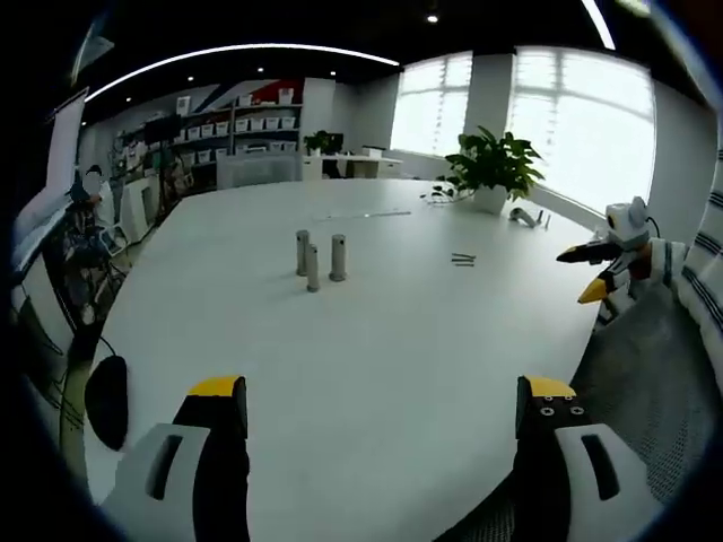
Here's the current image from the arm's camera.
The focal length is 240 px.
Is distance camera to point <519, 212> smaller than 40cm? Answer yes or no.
no
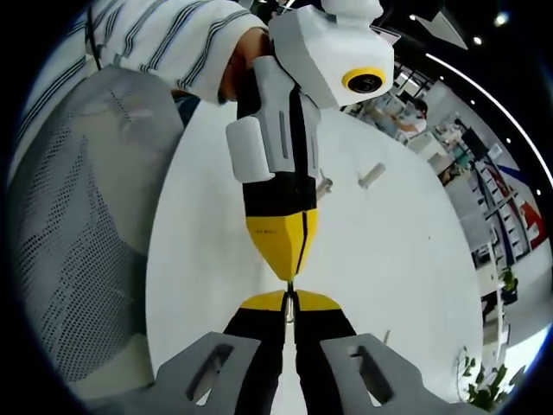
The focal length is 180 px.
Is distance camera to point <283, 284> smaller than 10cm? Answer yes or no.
no
